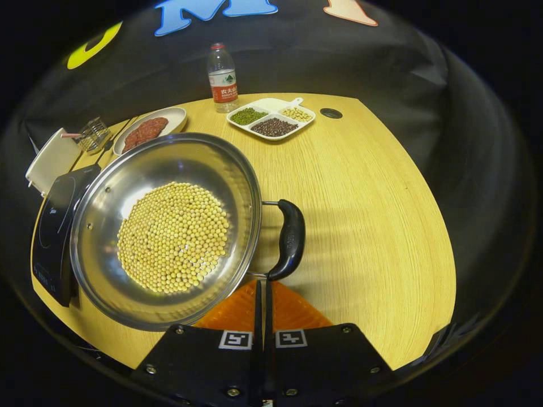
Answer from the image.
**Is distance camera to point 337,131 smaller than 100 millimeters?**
no

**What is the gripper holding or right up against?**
A metal pan with a black handle

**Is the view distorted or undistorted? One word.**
Distorted

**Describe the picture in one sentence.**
A gripper is at a metal pan of yellow beans over a wooden table, with a bottle, a plate of reddish food and a divided white tray behind it.

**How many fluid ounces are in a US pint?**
16 fluid ounces

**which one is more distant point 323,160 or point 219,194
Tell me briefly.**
Point 323,160 lies farther out.

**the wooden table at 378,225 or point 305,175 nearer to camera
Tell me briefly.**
I'd say the wooden table at 378,225.

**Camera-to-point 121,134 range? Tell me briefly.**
Looks like 327 millimeters.

